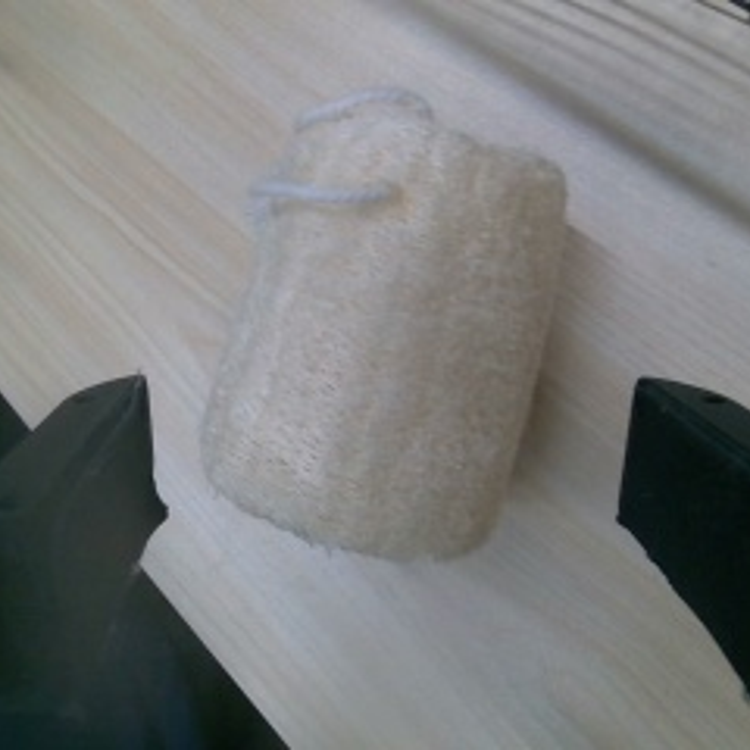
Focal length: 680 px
- Can you estimate how wide the sponge actually is in centimetres?
- About 5.9 centimeters.
